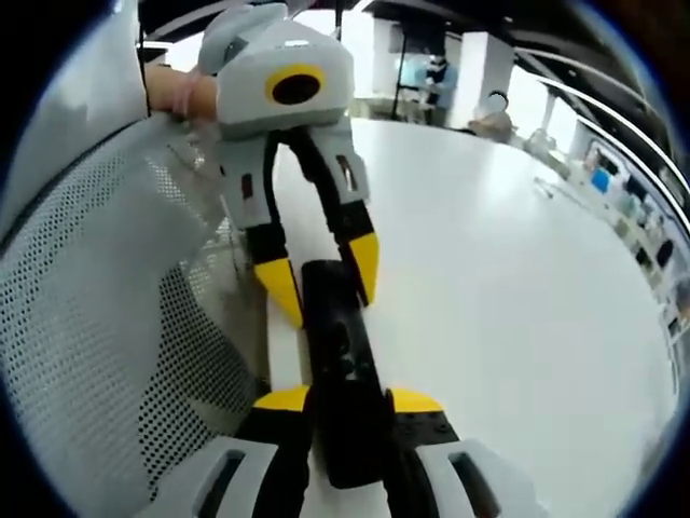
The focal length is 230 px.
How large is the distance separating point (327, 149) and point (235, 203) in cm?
6.4

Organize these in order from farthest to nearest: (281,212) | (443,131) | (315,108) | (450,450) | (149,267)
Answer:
(443,131), (281,212), (149,267), (315,108), (450,450)

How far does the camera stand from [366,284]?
0.147m

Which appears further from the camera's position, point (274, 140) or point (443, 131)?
point (443, 131)

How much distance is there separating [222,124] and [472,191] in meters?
0.345

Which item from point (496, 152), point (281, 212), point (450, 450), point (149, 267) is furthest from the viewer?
point (496, 152)

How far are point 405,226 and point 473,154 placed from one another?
44.8 centimetres

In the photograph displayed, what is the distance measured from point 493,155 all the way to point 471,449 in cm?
72.7

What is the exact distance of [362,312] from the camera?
159 mm

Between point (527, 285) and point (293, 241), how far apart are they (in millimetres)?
238

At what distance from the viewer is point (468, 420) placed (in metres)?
0.107

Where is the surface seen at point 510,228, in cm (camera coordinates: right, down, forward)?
(22.1, -6.7, 24.3)

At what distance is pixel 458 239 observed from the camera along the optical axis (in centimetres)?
21.8

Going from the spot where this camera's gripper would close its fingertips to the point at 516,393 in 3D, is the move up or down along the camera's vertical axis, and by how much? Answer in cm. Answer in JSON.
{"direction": "down", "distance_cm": 2.7}

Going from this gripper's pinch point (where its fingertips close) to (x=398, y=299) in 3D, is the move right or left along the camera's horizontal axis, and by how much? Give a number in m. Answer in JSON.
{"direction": "right", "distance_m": 0.028}

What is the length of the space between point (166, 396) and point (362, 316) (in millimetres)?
145

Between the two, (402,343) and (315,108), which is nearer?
(315,108)

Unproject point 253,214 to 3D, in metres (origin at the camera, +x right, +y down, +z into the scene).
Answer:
(-0.053, -0.037, 0.120)

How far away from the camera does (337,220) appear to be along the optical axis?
0.137 m

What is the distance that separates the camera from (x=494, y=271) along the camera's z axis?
0.190 meters

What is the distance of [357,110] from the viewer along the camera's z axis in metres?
1.976

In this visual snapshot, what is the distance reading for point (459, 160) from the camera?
406mm

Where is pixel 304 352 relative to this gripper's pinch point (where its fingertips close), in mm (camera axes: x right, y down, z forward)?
(-37, -9, 9)

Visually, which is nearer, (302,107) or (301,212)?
(302,107)

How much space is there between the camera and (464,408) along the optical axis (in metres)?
0.113

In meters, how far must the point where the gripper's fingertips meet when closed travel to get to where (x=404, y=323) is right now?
0.046

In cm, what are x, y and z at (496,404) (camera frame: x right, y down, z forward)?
(10.1, 8.4, 11.1)
